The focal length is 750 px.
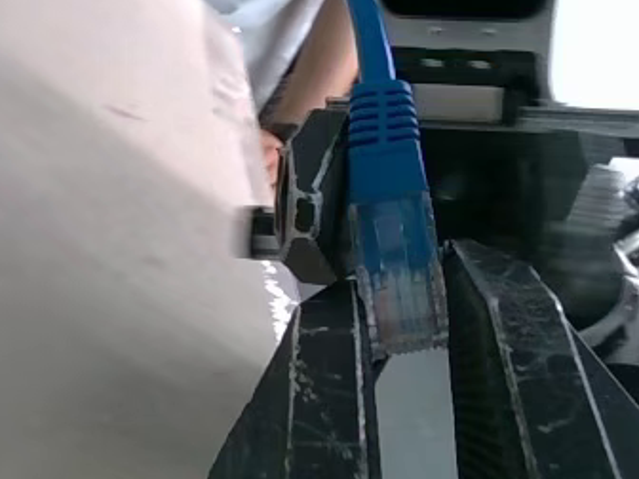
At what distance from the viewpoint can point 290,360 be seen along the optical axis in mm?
75

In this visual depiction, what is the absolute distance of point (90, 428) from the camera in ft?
0.639

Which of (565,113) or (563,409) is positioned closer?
(563,409)

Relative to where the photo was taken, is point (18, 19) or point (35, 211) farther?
point (18, 19)

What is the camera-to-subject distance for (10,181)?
249 mm

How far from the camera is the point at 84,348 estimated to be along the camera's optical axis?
217 millimetres

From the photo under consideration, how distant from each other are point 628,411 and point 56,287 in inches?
7.66

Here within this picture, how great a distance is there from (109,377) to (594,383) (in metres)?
0.173

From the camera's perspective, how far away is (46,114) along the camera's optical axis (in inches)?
11.78

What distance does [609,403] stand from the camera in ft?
0.214

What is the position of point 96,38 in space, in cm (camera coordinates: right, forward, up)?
(-11.5, 39.2, 10.4)

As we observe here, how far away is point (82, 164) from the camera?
0.964 feet

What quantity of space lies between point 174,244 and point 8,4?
0.141 metres

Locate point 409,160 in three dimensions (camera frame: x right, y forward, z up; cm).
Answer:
(1.2, 9.9, 1.0)

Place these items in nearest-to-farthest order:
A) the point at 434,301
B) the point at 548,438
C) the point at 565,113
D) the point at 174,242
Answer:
the point at 548,438 → the point at 434,301 → the point at 565,113 → the point at 174,242

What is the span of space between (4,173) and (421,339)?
0.203 m

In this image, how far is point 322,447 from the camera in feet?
0.206

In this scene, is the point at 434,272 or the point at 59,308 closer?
the point at 434,272

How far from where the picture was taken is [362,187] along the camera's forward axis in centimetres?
9.8

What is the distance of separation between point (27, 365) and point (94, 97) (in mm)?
178

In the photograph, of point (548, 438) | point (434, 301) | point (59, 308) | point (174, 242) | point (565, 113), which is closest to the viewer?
point (548, 438)

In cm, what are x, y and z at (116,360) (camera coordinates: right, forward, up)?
(-6.0, 22.4, -3.6)
